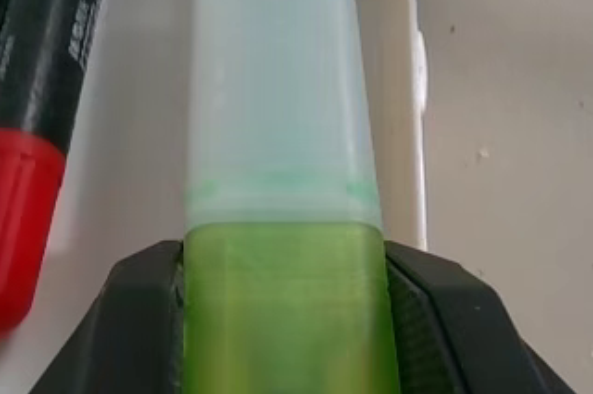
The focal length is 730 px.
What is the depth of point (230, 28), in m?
0.117
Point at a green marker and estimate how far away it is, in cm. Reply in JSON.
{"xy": [291, 393], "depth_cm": 8.2}
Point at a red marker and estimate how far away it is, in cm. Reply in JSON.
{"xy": [12, 152], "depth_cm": 11.6}
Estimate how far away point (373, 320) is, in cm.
8.6
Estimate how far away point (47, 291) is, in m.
0.122
